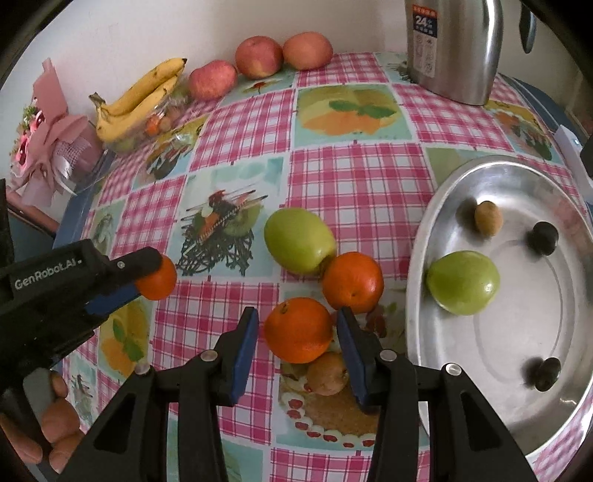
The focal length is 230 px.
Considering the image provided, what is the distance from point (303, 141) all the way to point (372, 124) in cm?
7.2

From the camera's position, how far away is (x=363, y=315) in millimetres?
140

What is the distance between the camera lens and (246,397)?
0.454ft

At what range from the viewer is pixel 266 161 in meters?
0.206

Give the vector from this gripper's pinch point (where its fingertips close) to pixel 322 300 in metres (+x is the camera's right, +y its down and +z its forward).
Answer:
(0.017, -0.006, 0.020)

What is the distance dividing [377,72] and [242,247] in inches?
11.70

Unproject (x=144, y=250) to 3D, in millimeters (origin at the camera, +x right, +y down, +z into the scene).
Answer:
(-107, -4, 136)

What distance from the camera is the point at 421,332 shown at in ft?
0.340

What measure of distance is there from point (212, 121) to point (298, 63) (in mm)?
153

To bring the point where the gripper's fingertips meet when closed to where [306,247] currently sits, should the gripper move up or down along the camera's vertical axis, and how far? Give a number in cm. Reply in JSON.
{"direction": "up", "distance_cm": 4.1}

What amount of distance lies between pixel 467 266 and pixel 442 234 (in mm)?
35

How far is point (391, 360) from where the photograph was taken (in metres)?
0.071

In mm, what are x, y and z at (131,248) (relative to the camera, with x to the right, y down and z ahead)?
(-199, -8, 223)

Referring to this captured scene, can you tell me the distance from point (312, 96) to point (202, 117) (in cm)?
17.1

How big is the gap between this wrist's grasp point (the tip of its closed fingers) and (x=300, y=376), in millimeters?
45

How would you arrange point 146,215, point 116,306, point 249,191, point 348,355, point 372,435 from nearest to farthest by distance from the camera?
point 348,355, point 372,435, point 116,306, point 249,191, point 146,215

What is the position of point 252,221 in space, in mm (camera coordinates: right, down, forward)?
(-36, -28, 185)

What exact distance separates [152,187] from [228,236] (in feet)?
0.537

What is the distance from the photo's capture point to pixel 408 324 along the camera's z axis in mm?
101

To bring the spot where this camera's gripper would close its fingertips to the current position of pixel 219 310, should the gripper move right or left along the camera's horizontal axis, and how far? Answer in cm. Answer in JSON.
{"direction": "left", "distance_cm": 6.1}

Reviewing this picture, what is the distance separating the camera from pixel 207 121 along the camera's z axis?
264mm

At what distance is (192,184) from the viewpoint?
0.224 m

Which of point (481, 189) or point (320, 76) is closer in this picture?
point (481, 189)

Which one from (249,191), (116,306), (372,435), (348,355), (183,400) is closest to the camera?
(183,400)

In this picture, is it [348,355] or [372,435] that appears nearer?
[348,355]

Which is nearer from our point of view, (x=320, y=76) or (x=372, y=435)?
(x=372, y=435)

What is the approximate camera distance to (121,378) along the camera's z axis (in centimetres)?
16.8
